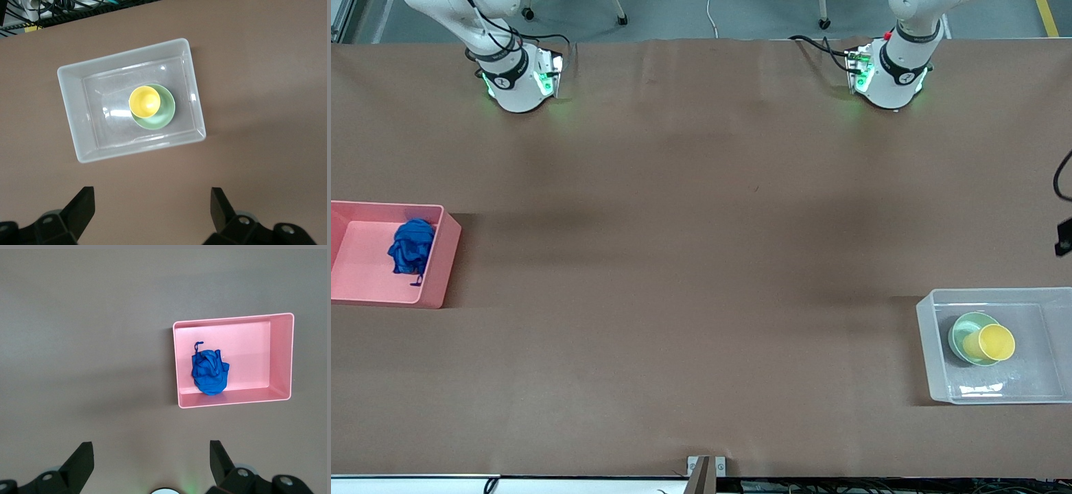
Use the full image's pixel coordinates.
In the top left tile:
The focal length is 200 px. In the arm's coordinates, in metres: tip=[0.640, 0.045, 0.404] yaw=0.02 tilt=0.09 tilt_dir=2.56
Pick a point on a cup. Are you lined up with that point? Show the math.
Cup: pixel (145, 101)
Where the gripper would land: (170, 144)
Error right in the picture ~ -0.062 m
Error up in the picture ~ 0.108 m
Picture right, in the arm's axes = (cos(yaw), sin(yaw)) = (cos(0.02), sin(0.02)) = (1.000, 0.020)
Picture up, in the arm's axes = (-sin(yaw), cos(yaw)) = (-0.020, 1.000)
Move = error right * picture right + error up * picture up = -0.062 * (1.000, 0.020) + 0.108 * (-0.020, 1.000) = (-0.064, 0.107) m
New position = tip + move = (0.640, 0.045) + (-0.064, 0.107) = (0.576, 0.152) m
Distance to move = sqrt((-0.064)**2 + 0.107**2) = 0.125 m
Lined up (within 0.02 m)? 0.125 >= 0.02, so no
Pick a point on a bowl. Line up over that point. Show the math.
Bowl: pixel (167, 112)
Where the gripper would land: (170, 144)
Error right in the picture ~ -0.007 m
Error up in the picture ~ 0.081 m
Picture right, in the arm's axes = (cos(yaw), sin(yaw)) = (cos(0.02), sin(0.02)) = (1.000, 0.020)
Picture up, in the arm's axes = (-sin(yaw), cos(yaw)) = (-0.020, 1.000)
Move = error right * picture right + error up * picture up = -0.007 * (1.000, 0.020) + 0.081 * (-0.020, 1.000) = (-0.009, 0.081) m
New position = tip + move = (0.640, 0.045) + (-0.009, 0.081) = (0.631, 0.126) m
Distance to move = sqrt((-0.009)**2 + 0.081**2) = 0.081 m
Lined up to begin with (within 0.02 m)? 0.081 >= 0.02, so no
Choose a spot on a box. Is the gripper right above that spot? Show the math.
Box: pixel (74, 117)
Where the gripper would land: (170, 144)
Error right in the picture ~ -0.241 m
Error up in the picture ~ 0.073 m
Picture right, in the arm's axes = (cos(yaw), sin(yaw)) = (cos(0.02), sin(0.02)) = (1.000, 0.020)
Picture up, in the arm's axes = (-sin(yaw), cos(yaw)) = (-0.020, 1.000)
Move = error right * picture right + error up * picture up = -0.241 * (1.000, 0.020) + 0.073 * (-0.020, 1.000) = (-0.242, 0.068) m
New position = tip + move = (0.640, 0.045) + (-0.242, 0.068) = (0.398, 0.113) m
Distance to move = sqrt((-0.242)**2 + 0.068**2) = 0.251 m
Lined up (within 0.02 m)? 0.251 >= 0.02, so no
